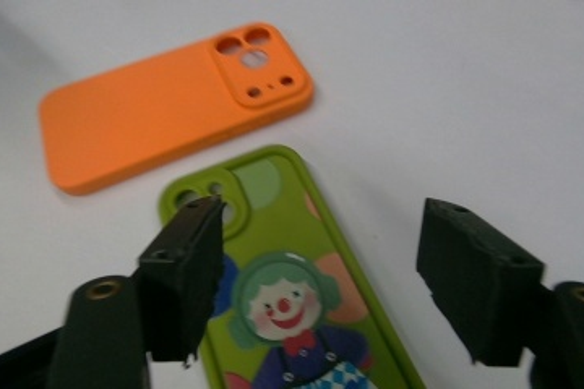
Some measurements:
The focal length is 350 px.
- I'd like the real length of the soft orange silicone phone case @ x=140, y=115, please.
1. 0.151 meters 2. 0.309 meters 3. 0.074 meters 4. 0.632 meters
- 1. 0.151 meters
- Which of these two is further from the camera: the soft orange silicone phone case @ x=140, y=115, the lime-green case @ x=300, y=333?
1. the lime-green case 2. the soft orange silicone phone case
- 2. the soft orange silicone phone case
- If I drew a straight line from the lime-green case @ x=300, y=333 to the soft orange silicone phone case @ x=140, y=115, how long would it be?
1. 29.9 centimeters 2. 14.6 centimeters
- 2. 14.6 centimeters
